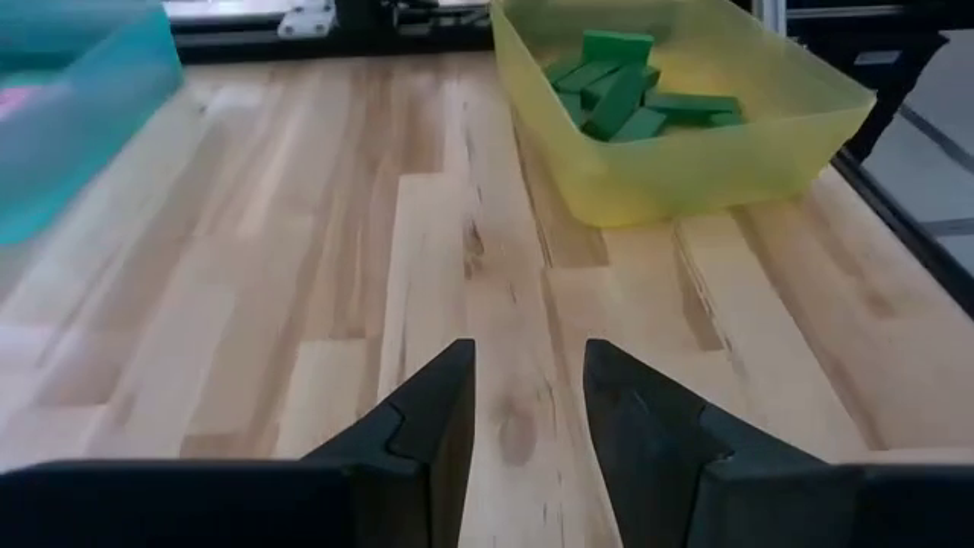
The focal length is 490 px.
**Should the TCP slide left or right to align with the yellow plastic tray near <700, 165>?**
right

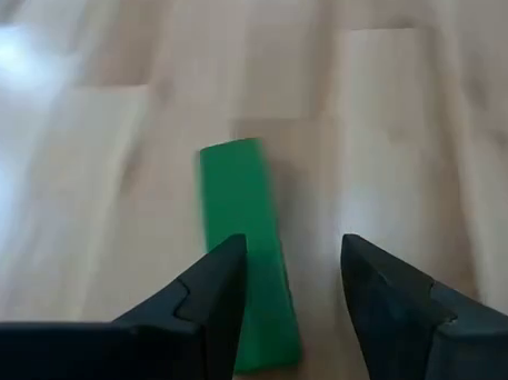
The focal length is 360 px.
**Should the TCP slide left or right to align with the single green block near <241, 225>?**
left

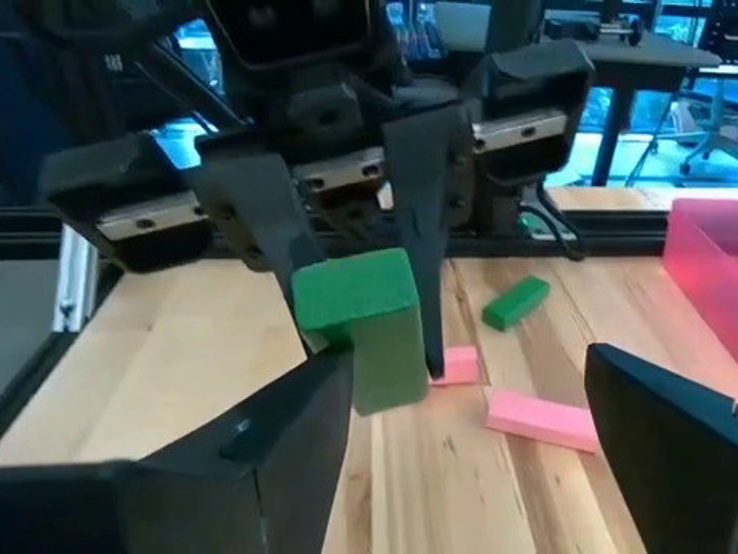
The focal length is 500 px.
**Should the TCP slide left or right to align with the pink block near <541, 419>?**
right

